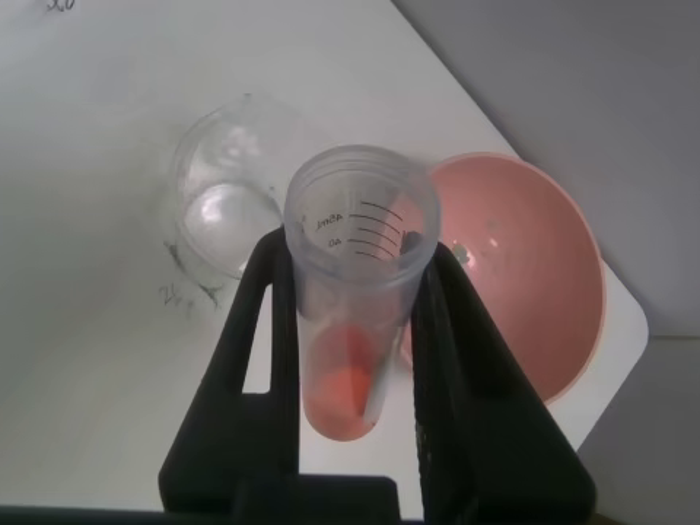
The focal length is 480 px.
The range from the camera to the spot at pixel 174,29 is 12in.
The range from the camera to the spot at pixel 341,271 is 4in.
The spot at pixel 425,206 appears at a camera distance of 4in.
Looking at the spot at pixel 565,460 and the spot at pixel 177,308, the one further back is the spot at pixel 177,308.
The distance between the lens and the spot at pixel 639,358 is 16in.
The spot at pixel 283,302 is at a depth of 4in.
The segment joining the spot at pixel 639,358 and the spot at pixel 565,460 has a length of 16in.
